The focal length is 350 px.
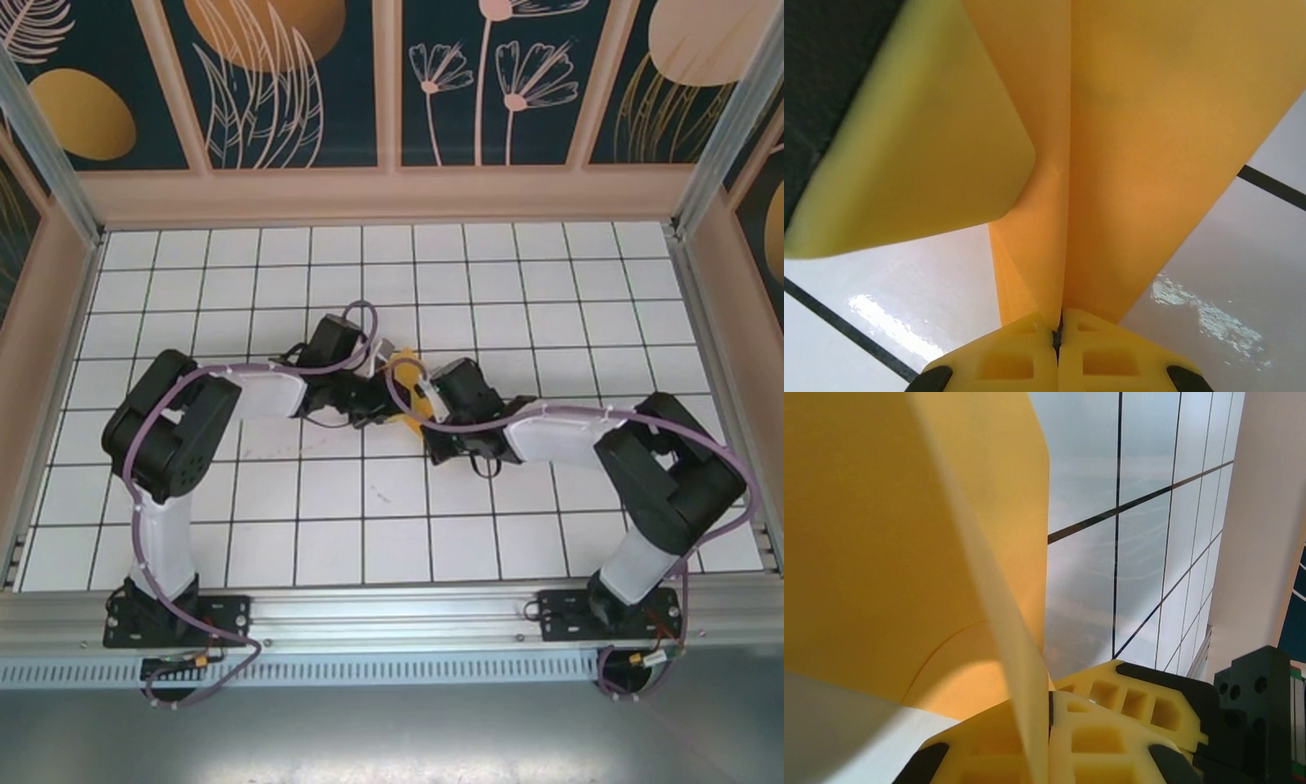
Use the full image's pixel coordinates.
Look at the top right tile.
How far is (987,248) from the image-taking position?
10.3cm

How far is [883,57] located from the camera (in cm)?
3.6

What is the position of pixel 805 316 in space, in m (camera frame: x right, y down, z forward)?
(-0.077, 0.039, 0.110)

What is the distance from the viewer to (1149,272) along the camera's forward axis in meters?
0.096

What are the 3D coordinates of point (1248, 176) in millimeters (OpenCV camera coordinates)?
(56, -6, 94)

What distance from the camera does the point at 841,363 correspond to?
0.107m

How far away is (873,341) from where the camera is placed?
0.106m

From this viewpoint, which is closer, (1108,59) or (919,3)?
(919,3)

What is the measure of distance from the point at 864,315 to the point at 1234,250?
11.2 cm

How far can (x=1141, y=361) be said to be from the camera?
2.50 inches

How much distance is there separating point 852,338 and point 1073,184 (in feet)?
0.276

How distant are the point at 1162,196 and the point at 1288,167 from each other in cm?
3.5

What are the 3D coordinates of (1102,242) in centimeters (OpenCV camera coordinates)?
(1.6, 1.3, 9.7)

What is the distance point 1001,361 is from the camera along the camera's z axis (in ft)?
0.228

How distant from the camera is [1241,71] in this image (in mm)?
95

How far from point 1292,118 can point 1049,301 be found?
83 mm

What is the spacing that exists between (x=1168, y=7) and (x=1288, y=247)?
0.245 ft

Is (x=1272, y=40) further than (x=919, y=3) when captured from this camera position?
Yes

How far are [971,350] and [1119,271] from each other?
46 mm

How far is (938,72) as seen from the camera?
0.130 feet

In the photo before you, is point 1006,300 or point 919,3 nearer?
point 919,3
